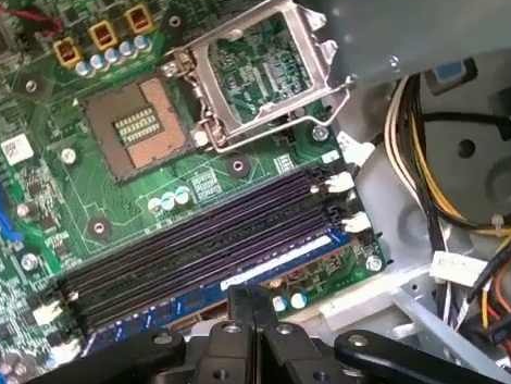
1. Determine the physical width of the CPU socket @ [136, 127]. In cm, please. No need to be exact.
4 cm
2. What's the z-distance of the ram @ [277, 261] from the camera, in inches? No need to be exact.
8 in
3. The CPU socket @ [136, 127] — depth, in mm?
206 mm
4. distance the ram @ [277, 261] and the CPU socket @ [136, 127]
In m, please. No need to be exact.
0.09 m
